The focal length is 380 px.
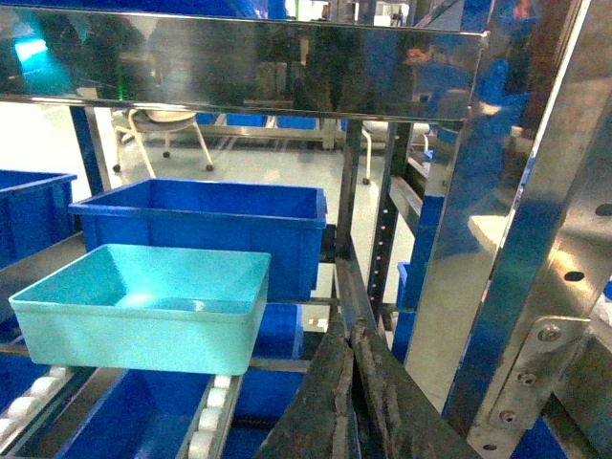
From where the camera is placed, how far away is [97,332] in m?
0.508

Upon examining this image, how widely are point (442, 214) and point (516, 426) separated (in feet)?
0.730

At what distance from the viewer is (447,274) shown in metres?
0.264

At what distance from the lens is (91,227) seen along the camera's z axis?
2.348 ft

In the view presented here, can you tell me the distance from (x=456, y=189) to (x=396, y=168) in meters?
0.716

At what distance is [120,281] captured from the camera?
2.395 feet

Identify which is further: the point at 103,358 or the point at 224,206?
the point at 224,206

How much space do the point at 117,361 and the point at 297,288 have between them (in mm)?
338

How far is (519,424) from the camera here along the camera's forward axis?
327 mm

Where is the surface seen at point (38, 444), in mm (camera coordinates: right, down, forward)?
(-343, 259, 478)

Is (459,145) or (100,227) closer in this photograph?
(459,145)

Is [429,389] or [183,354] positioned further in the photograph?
[183,354]

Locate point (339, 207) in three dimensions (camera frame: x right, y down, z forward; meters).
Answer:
(0.058, -0.068, 0.886)

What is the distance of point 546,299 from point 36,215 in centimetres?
101.6

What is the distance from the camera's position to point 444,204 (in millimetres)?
226

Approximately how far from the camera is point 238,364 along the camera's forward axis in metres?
0.521

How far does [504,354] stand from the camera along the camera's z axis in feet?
0.928
